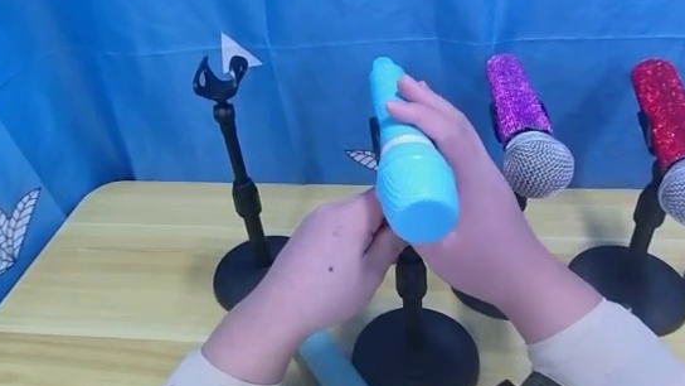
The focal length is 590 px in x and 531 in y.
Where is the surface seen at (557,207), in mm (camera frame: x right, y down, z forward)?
(261, 19, 723)

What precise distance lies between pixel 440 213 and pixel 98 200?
2.065 ft

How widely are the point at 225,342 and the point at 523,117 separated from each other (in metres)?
0.294

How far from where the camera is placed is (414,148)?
34.8 centimetres

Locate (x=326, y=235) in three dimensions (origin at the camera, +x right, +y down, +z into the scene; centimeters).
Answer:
(-1.0, 3.1, 40.1)

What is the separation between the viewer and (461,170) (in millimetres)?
362

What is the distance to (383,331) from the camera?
584mm

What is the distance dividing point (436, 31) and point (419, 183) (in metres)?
0.356

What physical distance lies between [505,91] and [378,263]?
21.5 cm

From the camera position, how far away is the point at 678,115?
44.0cm

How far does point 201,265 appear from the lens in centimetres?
70.6

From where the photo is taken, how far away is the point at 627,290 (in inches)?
23.60

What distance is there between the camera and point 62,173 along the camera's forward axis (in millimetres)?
769

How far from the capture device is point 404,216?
31.1cm

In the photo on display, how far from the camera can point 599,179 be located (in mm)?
716

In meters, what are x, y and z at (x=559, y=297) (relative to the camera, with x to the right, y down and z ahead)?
(0.132, 0.070, 0.370)
